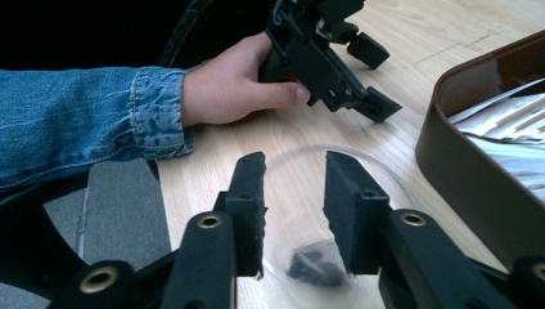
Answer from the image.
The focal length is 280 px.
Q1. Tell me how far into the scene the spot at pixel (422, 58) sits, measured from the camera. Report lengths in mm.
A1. 299mm.

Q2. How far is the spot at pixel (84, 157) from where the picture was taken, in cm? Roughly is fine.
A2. Depth: 24cm.

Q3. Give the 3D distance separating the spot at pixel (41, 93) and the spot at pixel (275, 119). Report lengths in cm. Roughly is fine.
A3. Just about 20cm.

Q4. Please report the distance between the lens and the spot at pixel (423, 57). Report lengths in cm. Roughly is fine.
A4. Estimated at 30cm.

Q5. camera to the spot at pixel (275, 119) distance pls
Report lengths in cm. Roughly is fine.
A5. It's 29cm away.

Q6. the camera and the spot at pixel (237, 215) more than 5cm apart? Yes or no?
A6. Yes

